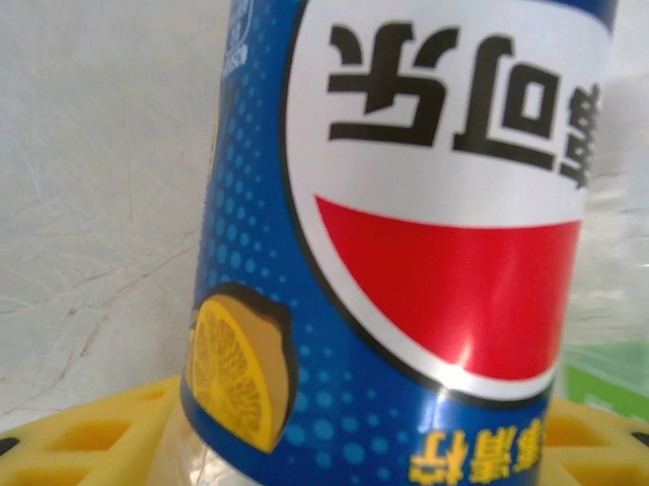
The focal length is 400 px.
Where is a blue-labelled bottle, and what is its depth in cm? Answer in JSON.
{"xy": [398, 186], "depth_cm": 4.9}
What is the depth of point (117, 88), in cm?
11.3
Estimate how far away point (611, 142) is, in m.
0.137
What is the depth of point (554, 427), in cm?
7.0
